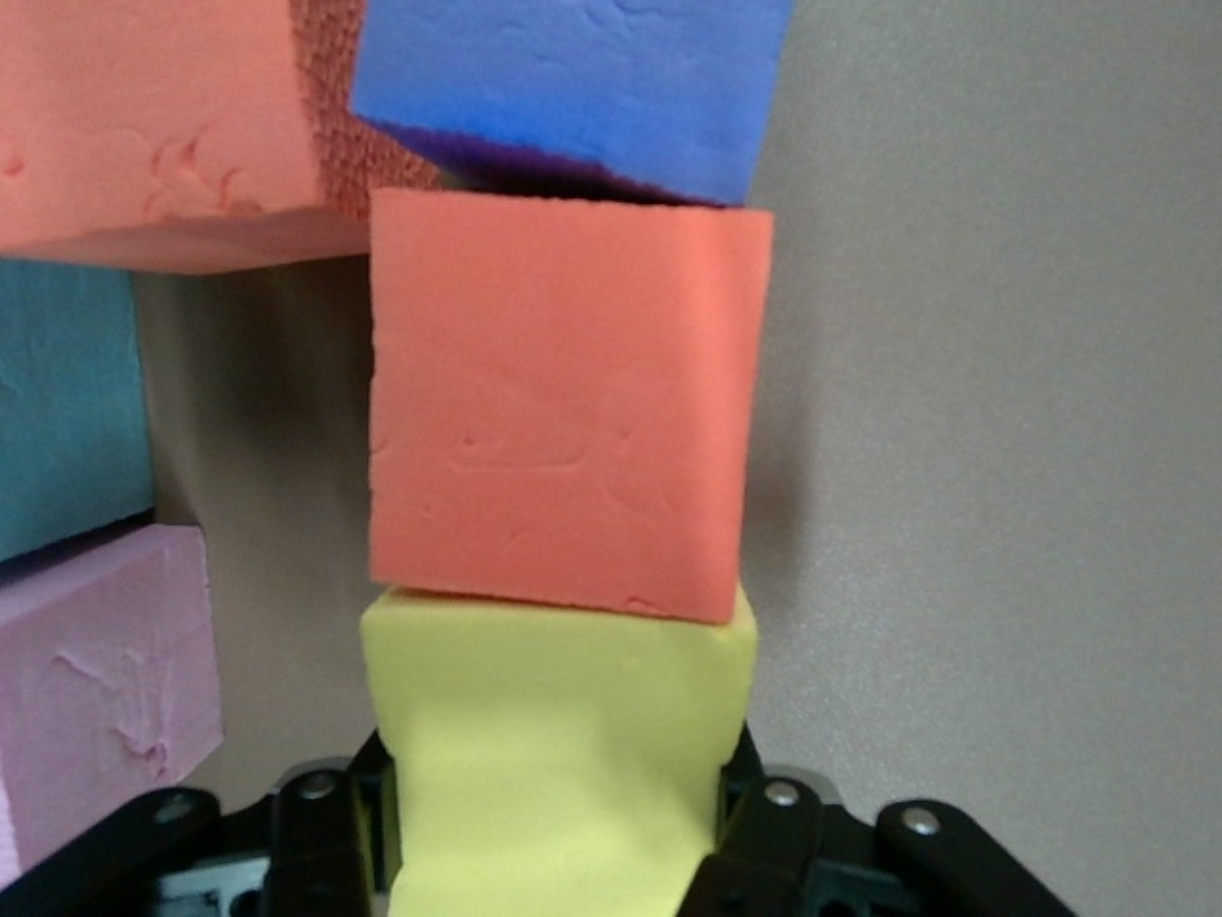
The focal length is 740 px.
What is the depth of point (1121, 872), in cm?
17.8
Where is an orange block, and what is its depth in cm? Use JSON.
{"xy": [566, 344], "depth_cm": 10.1}
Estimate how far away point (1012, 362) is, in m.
0.158
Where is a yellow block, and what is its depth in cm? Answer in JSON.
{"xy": [562, 740], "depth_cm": 11.6}
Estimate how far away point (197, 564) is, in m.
0.184
